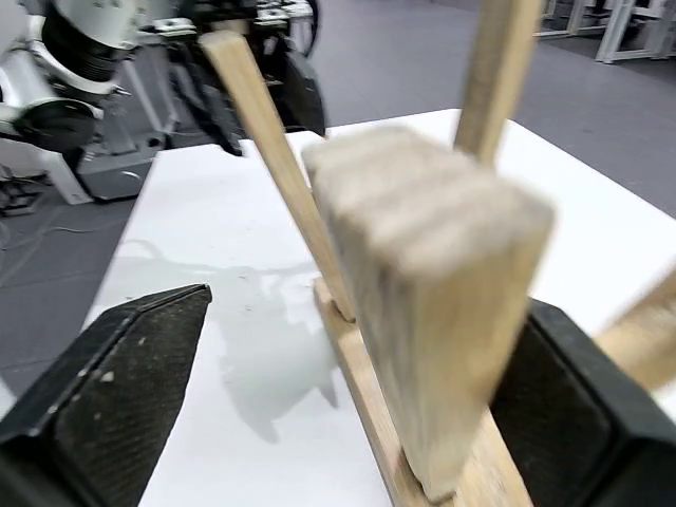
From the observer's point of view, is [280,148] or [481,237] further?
[280,148]

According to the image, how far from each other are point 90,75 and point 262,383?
307 millimetres

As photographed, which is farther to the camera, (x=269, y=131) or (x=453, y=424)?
(x=269, y=131)

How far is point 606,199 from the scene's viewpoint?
0.419 meters

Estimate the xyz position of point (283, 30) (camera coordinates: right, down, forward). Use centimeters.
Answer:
(-3.1, -14.9, 19.7)

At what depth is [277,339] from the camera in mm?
306

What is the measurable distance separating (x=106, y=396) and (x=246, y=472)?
0.210m

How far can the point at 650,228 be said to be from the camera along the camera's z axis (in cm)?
37.2

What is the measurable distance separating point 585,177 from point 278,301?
46.4 cm

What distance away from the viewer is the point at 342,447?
23.3 cm

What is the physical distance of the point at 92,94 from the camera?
0.291m

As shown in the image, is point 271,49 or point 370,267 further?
point 271,49

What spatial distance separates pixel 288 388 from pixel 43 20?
0.355 m

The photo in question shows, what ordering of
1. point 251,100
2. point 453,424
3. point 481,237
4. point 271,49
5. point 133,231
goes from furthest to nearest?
point 133,231 > point 271,49 > point 251,100 > point 453,424 > point 481,237

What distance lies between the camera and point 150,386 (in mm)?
68

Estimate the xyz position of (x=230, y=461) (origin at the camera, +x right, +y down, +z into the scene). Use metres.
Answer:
(-0.076, 0.137, 0.235)

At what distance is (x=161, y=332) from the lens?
73 millimetres

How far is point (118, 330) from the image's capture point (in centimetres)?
6.3

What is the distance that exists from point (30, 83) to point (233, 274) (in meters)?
0.240

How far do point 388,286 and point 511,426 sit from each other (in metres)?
0.042

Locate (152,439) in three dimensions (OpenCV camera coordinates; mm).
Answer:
(-38, 35, 68)

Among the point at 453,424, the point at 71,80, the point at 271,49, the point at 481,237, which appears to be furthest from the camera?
the point at 71,80

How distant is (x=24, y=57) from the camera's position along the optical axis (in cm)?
25.9
